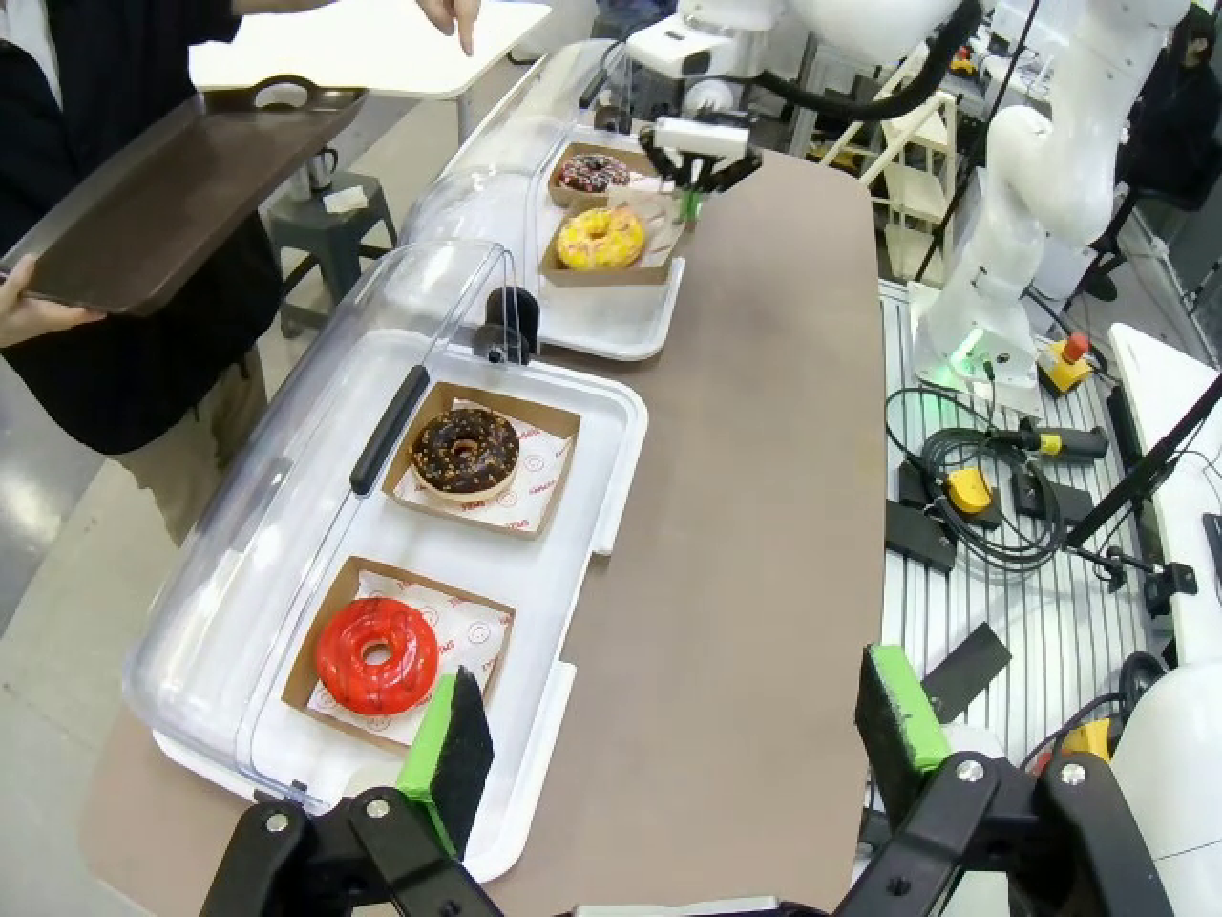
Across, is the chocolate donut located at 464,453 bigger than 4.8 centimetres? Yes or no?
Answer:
yes
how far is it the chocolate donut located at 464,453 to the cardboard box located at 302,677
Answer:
The chocolate donut located at 464,453 and the cardboard box located at 302,677 sit about 23.4 centimetres from each other.
